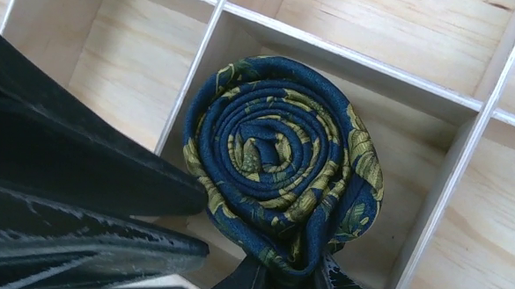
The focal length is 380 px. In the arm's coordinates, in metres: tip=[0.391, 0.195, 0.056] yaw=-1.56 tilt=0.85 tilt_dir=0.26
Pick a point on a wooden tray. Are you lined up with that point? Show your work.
Wooden tray: pixel (487, 41)
Spot straight below the gripper: (316, 235)
Error right in the picture ≈ 0.081 m
Error up in the picture ≈ 0.088 m
Picture right, in the arm's axes = (cos(yaw), sin(yaw)) = (cos(-1.56), sin(-1.56)) = (0.011, -1.000)
Picture up, in the arm's axes = (-sin(yaw), cos(yaw)) = (1.000, 0.011)
Move = error right × picture right + error up × picture up = 0.081 × (0.011, -1.000) + 0.088 × (1.000, 0.011) = (0.089, -0.080) m
Goal = tip + move = (0.391, 0.195) + (0.089, -0.080) = (0.480, 0.115) m
Length of the move = √(0.089² + (-0.080)²) = 0.120 m
Lined up (within 0.02 m)? 0.120 ≥ 0.02, so no
